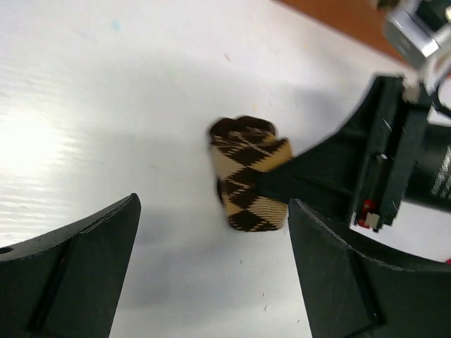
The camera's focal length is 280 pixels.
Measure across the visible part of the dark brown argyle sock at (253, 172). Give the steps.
Real size ≈ 10.3 cm
Endpoints: (247, 116), (260, 230)
Size in the image = √((260 − 247)² + (230 − 116)²) = 115 px
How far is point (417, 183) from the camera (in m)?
0.168
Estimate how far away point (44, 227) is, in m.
0.196
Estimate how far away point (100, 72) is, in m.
0.220
